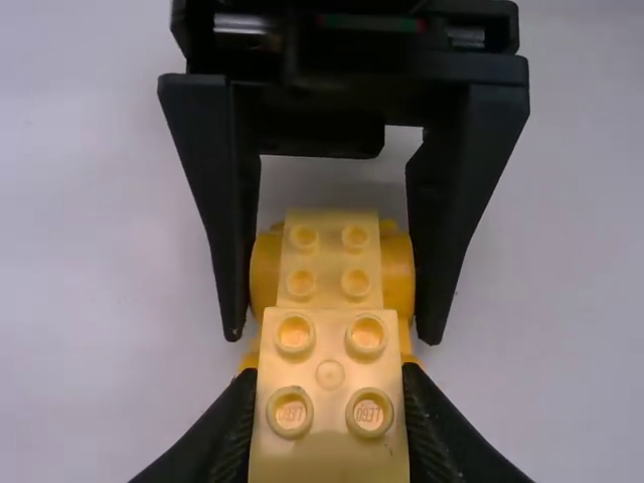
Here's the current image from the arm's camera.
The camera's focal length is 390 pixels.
Pixel (55, 206) lies at roughly 8 inches from the camera.
The held block at (331, 452) lies at roughly 3 inches from the camera.
The camera sees pixel (527, 428) at a depth of 5 inches.
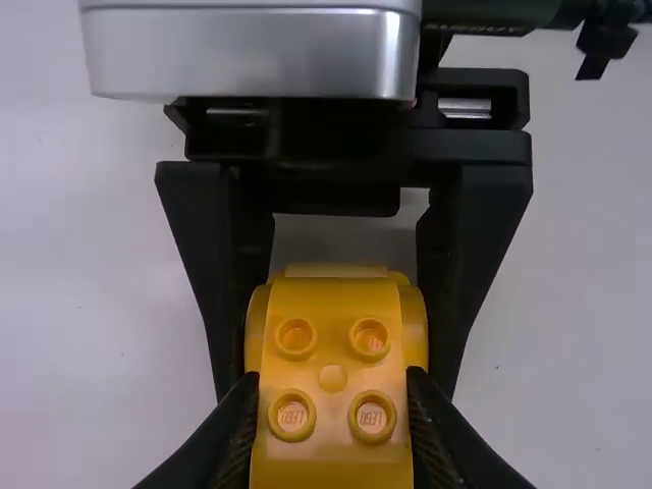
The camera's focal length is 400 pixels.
Pixel (319, 393) lies at roughly 3 inches from the camera.
Pixel (486, 126) lies at roughly 4 inches from the camera.
The camera sees pixel (453, 216) at a depth of 4 inches.
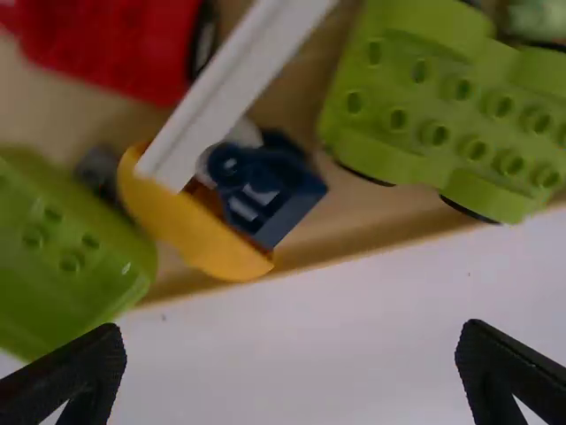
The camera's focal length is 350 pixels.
The green block at (63, 251) lies at roughly 4 inches from the camera.
Pixel (378, 121) lies at roughly 5 inches from the camera.
The camera sees pixel (309, 98) at a depth of 5 inches.
